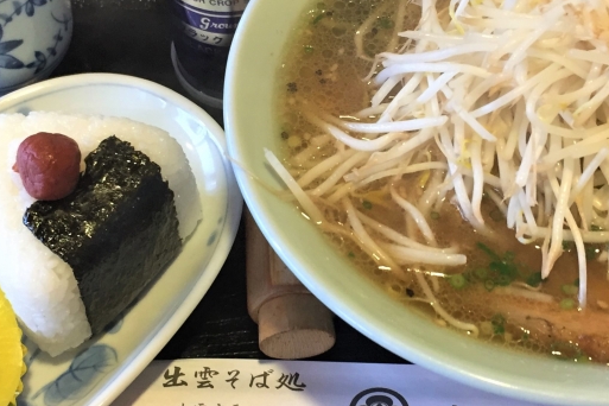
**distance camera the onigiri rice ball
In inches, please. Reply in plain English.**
The depth of the onigiri rice ball is 11.4 in.

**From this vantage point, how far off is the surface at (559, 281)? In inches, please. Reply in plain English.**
From the lens, the surface at (559, 281) is about 11.2 in away.

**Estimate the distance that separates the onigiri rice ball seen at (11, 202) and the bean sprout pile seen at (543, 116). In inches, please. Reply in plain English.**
Taking depth into account, the onigiri rice ball seen at (11, 202) and the bean sprout pile seen at (543, 116) are 6.6 in apart.

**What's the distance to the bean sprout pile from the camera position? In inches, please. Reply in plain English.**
The distance between the lens and the bean sprout pile is 11.2 in.

